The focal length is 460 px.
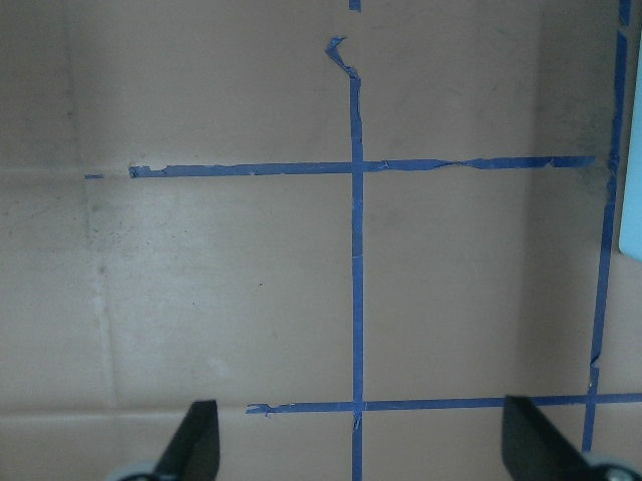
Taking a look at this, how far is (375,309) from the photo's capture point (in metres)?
0.455

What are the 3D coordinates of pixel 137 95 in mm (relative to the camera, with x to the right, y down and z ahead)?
(-169, -127, 414)

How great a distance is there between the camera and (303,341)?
46.0cm

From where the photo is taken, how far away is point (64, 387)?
1.528ft

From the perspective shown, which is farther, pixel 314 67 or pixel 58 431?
pixel 58 431

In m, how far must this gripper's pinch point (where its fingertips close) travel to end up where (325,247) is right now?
0.288

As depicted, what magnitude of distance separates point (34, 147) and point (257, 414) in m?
0.332

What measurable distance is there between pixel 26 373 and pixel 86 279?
0.396 feet

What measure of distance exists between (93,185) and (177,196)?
3.03 inches

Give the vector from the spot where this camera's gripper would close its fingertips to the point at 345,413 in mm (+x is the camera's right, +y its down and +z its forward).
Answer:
(8, 121, 316)

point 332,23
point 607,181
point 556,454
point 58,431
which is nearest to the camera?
point 556,454

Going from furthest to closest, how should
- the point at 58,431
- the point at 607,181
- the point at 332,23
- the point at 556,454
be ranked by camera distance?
the point at 58,431, the point at 607,181, the point at 332,23, the point at 556,454

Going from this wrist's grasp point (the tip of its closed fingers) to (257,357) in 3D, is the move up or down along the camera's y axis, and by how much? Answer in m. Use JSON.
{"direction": "down", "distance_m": 0.060}

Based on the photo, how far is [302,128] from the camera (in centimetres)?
42.2

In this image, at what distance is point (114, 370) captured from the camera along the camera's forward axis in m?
0.463

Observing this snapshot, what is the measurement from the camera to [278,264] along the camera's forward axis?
44.5cm

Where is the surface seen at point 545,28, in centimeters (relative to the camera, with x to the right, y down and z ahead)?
(19.3, -18.5, 40.9)

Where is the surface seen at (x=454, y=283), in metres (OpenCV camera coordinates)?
(0.124, 0.045, 0.451)

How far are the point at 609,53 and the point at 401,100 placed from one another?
19.1 cm

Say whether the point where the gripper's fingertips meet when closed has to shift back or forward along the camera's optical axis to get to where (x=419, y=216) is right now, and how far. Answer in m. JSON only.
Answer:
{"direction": "forward", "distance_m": 0.279}

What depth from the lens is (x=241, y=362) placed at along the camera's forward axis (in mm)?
463

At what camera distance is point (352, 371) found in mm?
467

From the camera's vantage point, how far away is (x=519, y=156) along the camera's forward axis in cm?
42.9

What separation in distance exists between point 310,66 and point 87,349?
1.140ft

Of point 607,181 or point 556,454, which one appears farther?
point 607,181

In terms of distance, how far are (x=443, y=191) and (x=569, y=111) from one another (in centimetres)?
13.4

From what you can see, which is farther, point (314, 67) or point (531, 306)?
point (531, 306)
